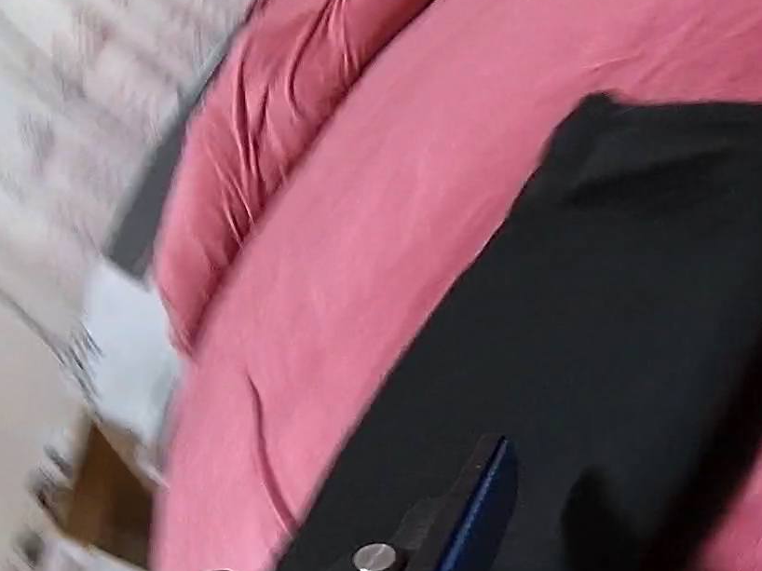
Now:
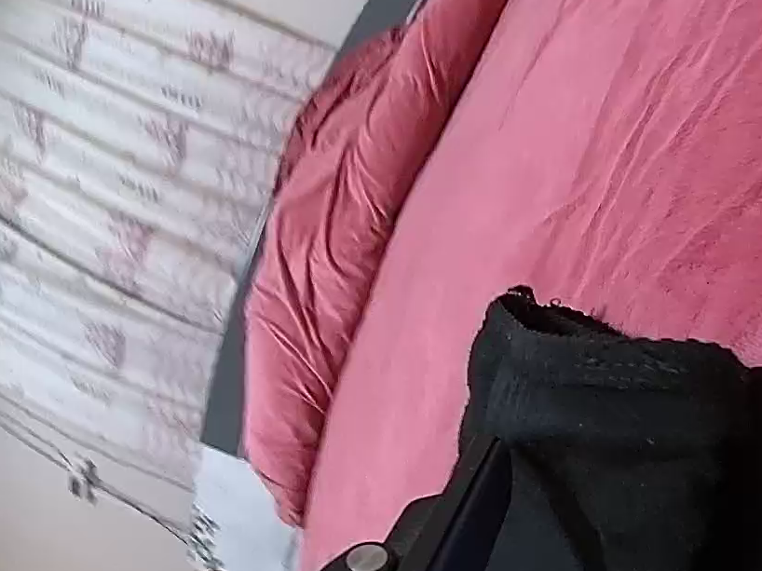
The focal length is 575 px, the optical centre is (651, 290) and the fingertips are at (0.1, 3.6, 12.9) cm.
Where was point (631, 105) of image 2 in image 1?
[694, 0]
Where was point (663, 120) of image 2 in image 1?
[732, 15]
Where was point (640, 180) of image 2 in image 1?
[704, 52]
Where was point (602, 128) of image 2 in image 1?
[662, 10]
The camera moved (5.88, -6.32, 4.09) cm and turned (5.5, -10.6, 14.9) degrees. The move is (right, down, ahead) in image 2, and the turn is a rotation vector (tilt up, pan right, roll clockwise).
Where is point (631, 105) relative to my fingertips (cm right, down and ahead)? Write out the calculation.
Same point in image 1: (694, 0)
Lens distortion: noticeable, but triangulation still works here
Without the rotation = (694, 0) rotated by (-5.5, 10.6, -14.9) degrees = (730, 46)
Disparity in x = 730 − 631 = 99 px
Pixels from centre = 730 − 651 = 79 px
Depth = (focal length × move right − pixels from centre × move ahead) ÷ disparity = (575 × 5.88 − 79 × 4.09) ÷ 99 = (3381 − 323.11) ÷ 99 = 3057.89 ÷ 99 = 30.9 cm
Right of the camera ≈ -1.2 cm
Down from the camera ≈ -10.3 cm
Offset = (right, down, depth) − fingertips = (-1.2, -10.3, 30.9) − (0.1, 3.6, 12.9) = (-1.3, -13.9, 18.0) cm
Between the fingers? no
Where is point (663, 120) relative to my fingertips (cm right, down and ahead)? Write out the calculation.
Same point in image 1: (732, 15)
Lens distortion: noticeable, but triangulation still works here
Without the rotation = (732, 15) rotated by (-5.5, 10.6, -14.9) degrees = (770, 47)
Disparity in x = 770 − 663 = 107 px
Pixels from centre = 770 − 651 = 119 px
Depth = (focal length × move right − pixels from centre × move ahead) ÷ disparity = (575 × 5.88 − 119 × 4.09) ÷ 107 = (3381 − 486.71) ÷ 107 = 2894.29 ÷ 107 = 27.0 cm
Right of the camera ≈ 0.6 cm
Down from the camera ≈ -8.2 cm
Offset = (right, down, depth) − fingertips = (0.6, -8.2, 27.0) − (0.1, 3.6, 12.9) = (0.5, -11.8, 14.1) cm
Between the fingers? no
